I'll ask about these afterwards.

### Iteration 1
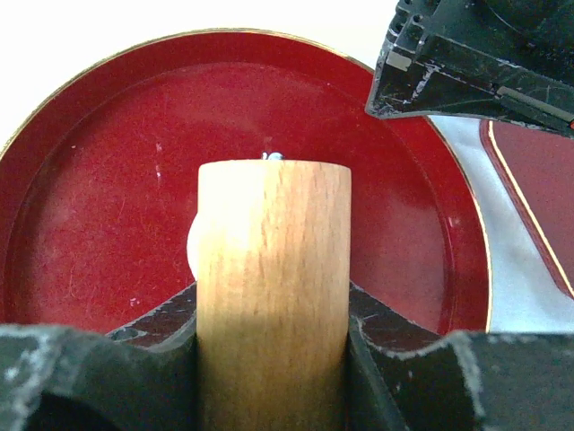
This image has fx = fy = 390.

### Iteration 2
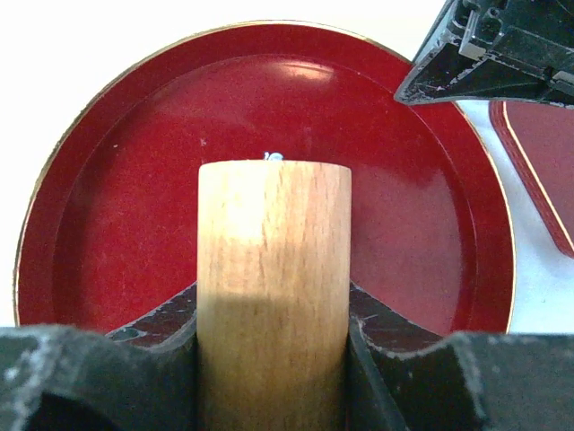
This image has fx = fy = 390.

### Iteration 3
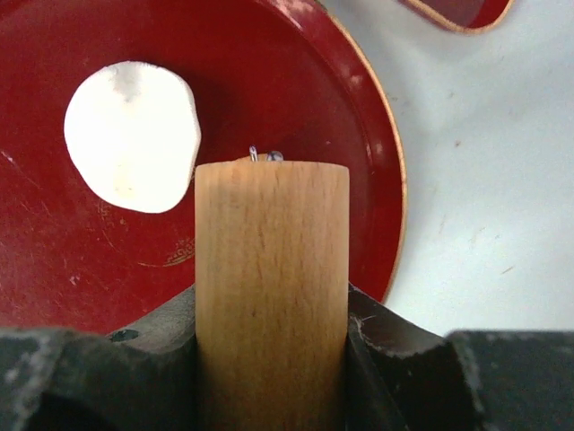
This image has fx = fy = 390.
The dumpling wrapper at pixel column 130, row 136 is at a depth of 21 cm.
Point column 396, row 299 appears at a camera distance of 28 cm.
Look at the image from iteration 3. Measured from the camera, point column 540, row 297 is 30 cm away.
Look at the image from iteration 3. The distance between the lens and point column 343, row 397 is 8 cm.
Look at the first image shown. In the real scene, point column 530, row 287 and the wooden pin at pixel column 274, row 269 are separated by 26 cm, point to point.
